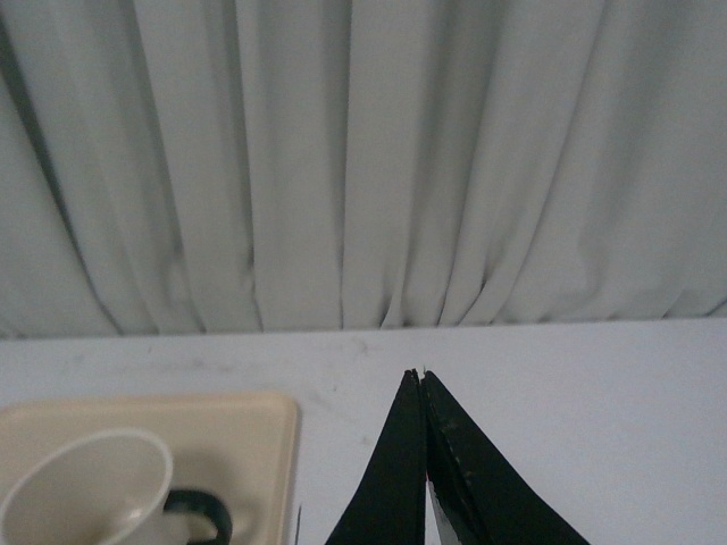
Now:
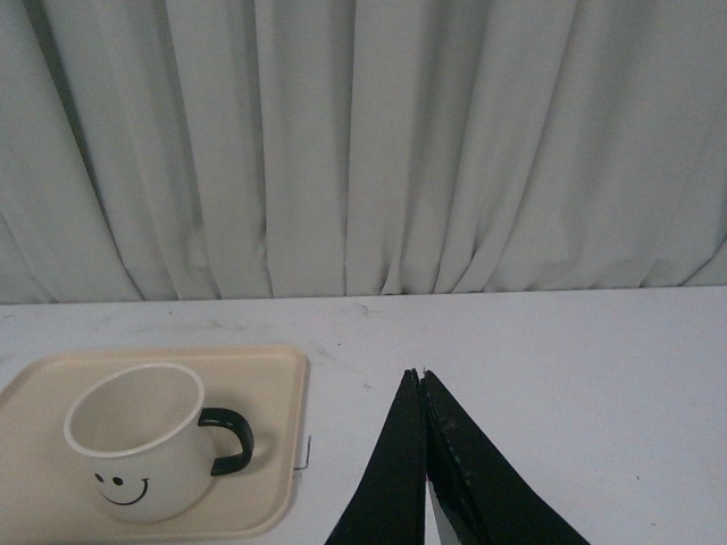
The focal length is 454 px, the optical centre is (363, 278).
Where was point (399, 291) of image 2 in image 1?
[401, 324]
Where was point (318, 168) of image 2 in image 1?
[311, 193]
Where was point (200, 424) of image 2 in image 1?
[166, 509]
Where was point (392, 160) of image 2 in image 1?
[394, 184]
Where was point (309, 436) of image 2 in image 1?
[299, 505]
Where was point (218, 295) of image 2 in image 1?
[203, 329]
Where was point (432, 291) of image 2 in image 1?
[437, 324]
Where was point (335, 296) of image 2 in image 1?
[331, 330]
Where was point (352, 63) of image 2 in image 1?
[349, 76]
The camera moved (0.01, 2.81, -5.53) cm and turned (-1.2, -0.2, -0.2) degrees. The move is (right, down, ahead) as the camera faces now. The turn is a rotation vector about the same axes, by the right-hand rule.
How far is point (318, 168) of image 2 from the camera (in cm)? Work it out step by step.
In image 1: (311, 193)
Lens distortion: small
Corrected for the turn = (311, 193) rotated by (1.2, 0.2, 0.2) degrees = (313, 183)
Shift in y = 183 − 168 = 15 px
Pixels from centre = 183 − 278 = -95 px
Depth = (focal length × move down − pixels from centre × move ahead) / shift = (454 × 2.81 − (-95) × (-5.53)) / 15 = (1275.74 − 525.35) / 15 = 750.39 / 15 = 50.0 cm
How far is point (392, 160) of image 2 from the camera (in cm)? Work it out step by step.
In image 1: (394, 184)
Lens distortion: small
Corrected for the turn = (394, 184) rotated by (1.2, 0.2, 0.2) degrees = (396, 174)
Shift in y = 174 − 160 = 14 px
Pixels from centre = 174 − 278 = -104 px
Depth = (focal length × move down − pixels from centre × move ahead) / shift = (454 × 2.81 − (-104) × (-5.53)) / 14 = (1275.74 − 575.12) / 14 = 700.62 / 14 = 50.0 cm
